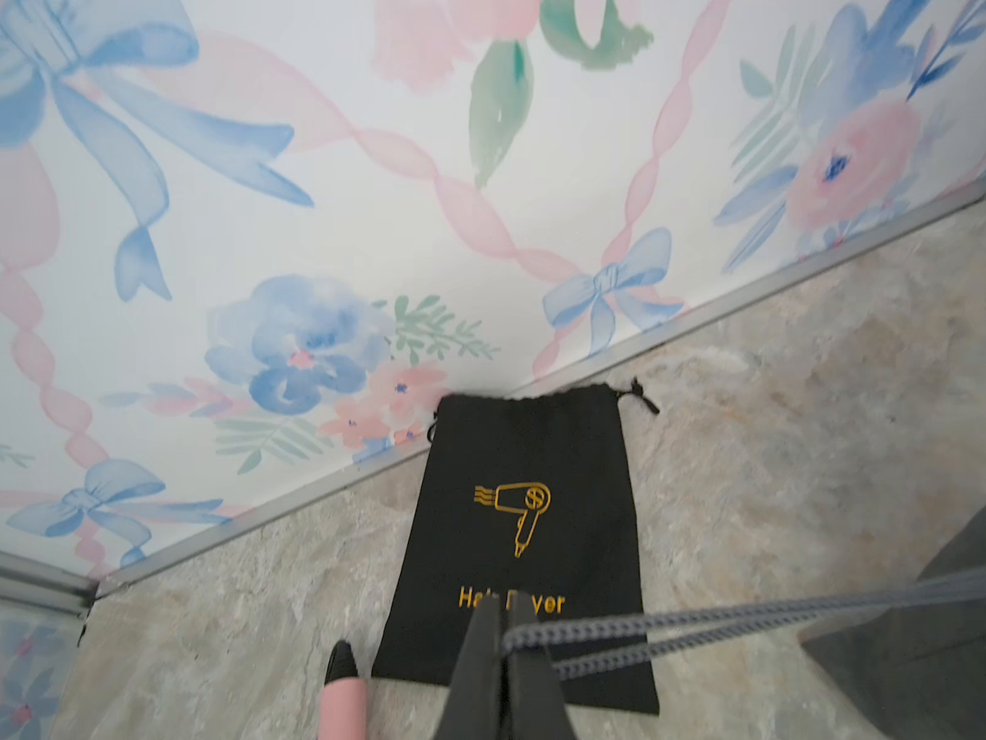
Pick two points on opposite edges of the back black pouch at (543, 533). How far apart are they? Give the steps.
Real size ~ 20.2 cm
Opposite edges: (408, 542), (636, 527)
Size in the image = sqrt((636 - 408)**2 + (542 - 527)**2) = 228 px
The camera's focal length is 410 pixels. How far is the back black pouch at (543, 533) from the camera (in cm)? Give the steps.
Depth = focal length * real size / size in the image = 410 * 20.2 / 228 = 36.3 cm
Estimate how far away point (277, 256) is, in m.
0.318
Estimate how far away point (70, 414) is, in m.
0.351
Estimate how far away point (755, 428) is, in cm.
37.1
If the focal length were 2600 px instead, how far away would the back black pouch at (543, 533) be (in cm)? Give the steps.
Depth = focal length * real size / size in the image = 2600 * 20.2 / 228 = 230.4 cm
